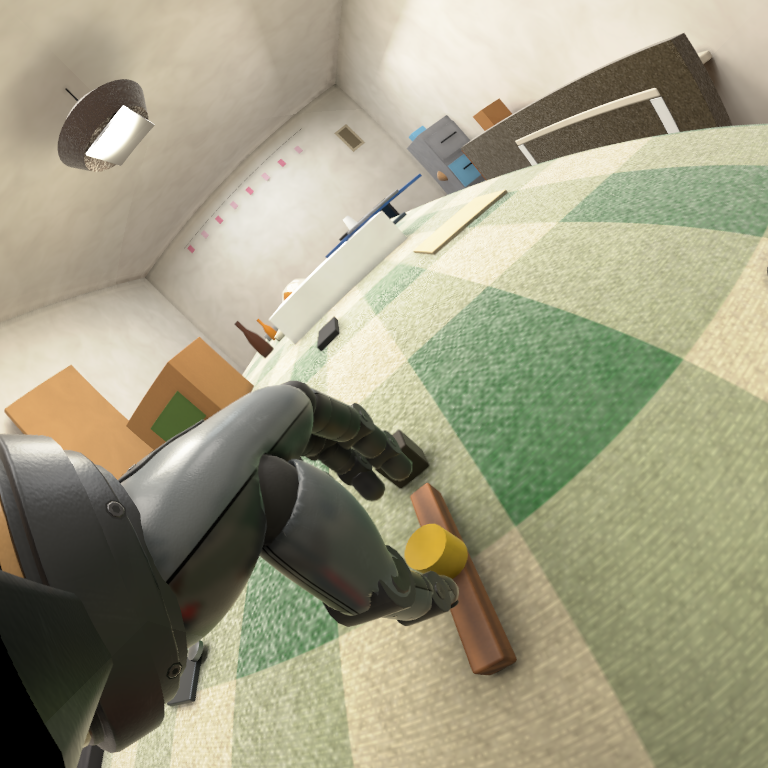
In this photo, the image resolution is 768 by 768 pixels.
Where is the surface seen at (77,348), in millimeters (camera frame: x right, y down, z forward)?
(-3190, -369, 2648)

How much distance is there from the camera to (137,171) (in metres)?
2.387

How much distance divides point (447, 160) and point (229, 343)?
14.298 feet

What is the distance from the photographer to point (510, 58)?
1635 mm

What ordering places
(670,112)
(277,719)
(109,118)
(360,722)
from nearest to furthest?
1. (360,722)
2. (277,719)
3. (670,112)
4. (109,118)

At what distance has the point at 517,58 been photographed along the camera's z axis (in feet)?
5.215

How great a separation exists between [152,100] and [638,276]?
3347mm

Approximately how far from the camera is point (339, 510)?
0.086 metres

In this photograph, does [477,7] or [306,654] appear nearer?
[306,654]

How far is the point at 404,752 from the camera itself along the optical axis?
4.47 inches

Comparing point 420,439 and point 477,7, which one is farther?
point 477,7

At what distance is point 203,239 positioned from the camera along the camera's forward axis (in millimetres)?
4765

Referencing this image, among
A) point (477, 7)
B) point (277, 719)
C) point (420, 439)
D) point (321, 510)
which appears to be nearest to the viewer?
point (321, 510)

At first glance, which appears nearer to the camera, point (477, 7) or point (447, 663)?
point (447, 663)

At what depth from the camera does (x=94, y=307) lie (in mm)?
3234

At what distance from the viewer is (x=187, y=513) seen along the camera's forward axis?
5.5 cm

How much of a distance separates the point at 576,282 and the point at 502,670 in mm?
333

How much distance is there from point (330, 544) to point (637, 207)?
18.02 inches

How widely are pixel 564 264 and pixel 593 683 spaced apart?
15.11 inches

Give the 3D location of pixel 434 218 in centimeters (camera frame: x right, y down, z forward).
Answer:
(18.9, -62.0, 120.4)

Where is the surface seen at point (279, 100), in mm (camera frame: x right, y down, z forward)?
(-1388, -3767, 3436)

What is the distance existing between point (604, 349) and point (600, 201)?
1.003 ft

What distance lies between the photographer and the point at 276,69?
2.655m
